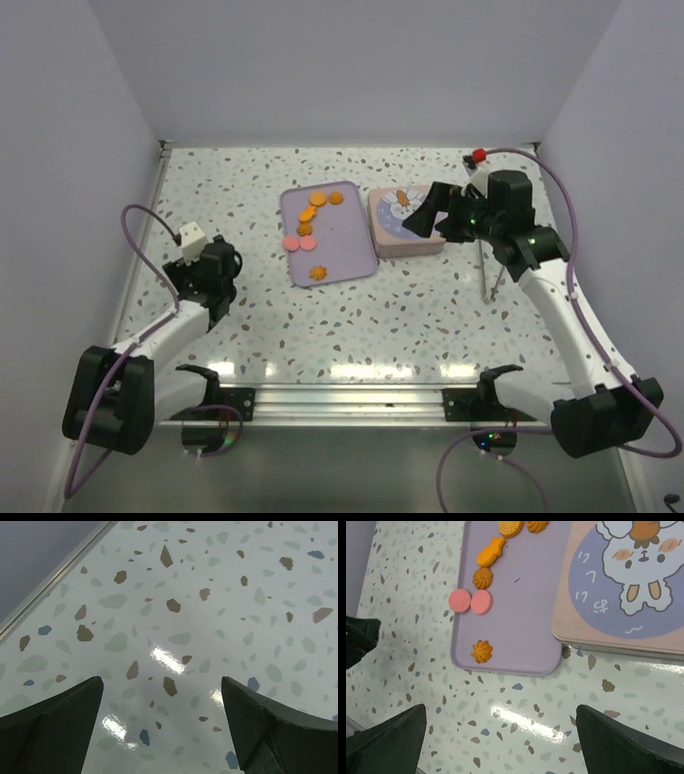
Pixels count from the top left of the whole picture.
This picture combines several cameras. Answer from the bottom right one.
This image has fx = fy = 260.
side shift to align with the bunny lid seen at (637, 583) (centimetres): right by 15.0
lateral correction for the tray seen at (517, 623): right
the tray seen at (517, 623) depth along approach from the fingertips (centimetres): 27.0
